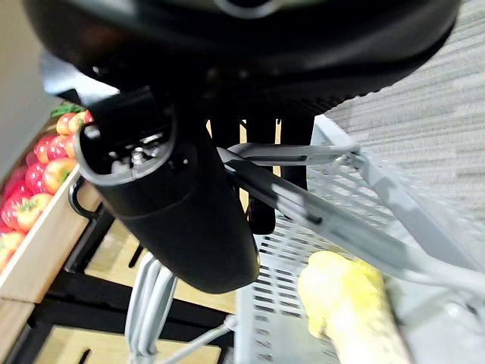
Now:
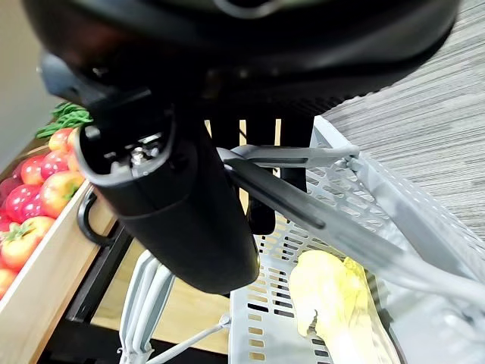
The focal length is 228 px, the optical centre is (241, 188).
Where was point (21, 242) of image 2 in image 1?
[29, 213]
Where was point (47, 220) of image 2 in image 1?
[48, 197]
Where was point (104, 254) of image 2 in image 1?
[92, 225]
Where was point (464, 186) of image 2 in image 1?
[448, 176]
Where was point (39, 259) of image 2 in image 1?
[41, 228]
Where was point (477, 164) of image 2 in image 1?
[468, 154]
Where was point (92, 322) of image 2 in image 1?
[87, 273]
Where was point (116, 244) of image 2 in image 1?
[102, 219]
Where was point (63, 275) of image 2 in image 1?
[60, 239]
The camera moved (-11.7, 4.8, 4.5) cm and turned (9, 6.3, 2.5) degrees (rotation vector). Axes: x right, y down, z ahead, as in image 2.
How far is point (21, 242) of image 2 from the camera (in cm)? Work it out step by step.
In image 1: (29, 213)
Lens distortion: small
Without the rotation = (29, 213) rotated by (-9, -6.3, -2.5) degrees = (-30, 267)
Parallax in x = -30 − 21 = -51 px
Pixels from centre = -30 − 241 = -271 px
Depth = (focal length × move right − pixels from centre × move ahead) / parallax = (228 × (-11.7) − (-271) × 4.5) / (-51) = (-2667.6 − (-1219.5)) / (-51) = -1448.1 / (-51) = 28.4 cm
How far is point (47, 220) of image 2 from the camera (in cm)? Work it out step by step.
In image 1: (48, 197)
Lens distortion: small
Without the rotation = (48, 197) rotated by (-9, -6.3, -2.5) degrees = (-4, 247)
Parallax in x = -4 − 47 = -51 px
Pixels from centre = -4 − 241 = -245 px
Depth = (focal length × move right − pixels from centre × move ahead) / parallax = (228 × (-11.7) − (-245) × 4.5) / (-51) = (-2667.6 − (-1102.5)) / (-51) = -1565.1 / (-51) = 30.7 cm
